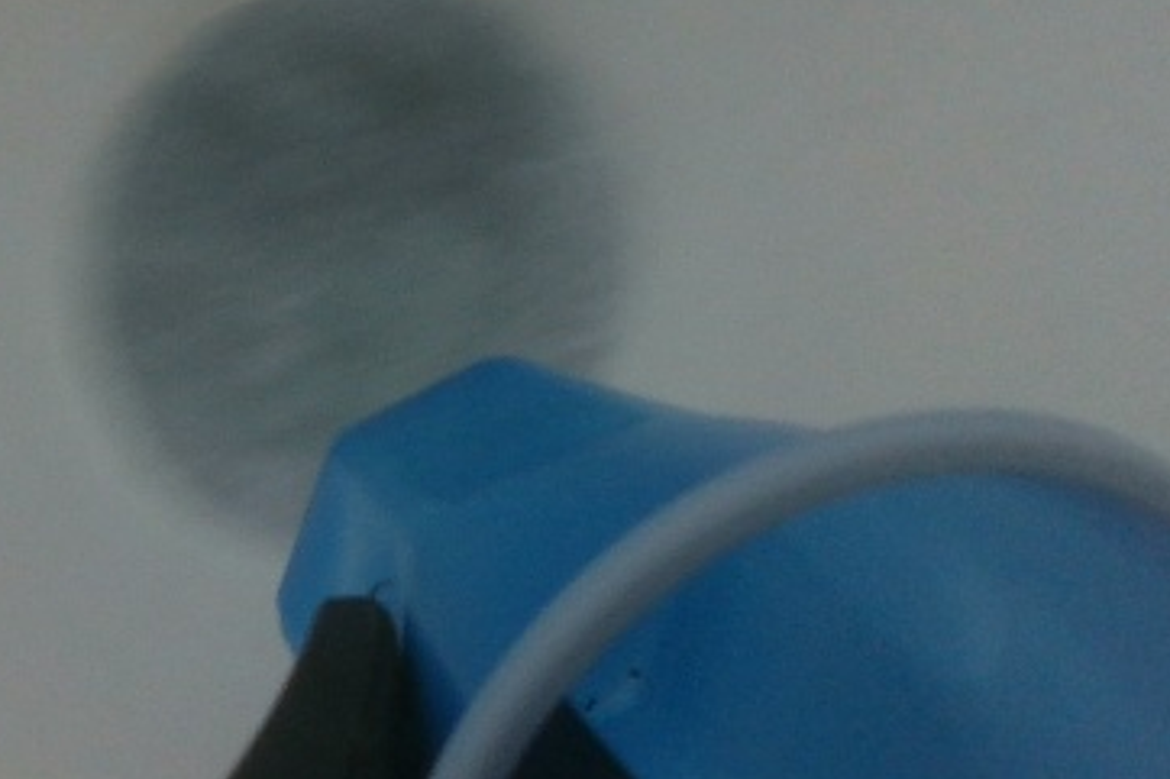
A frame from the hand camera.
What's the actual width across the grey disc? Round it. 3 inches
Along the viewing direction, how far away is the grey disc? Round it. 9 inches
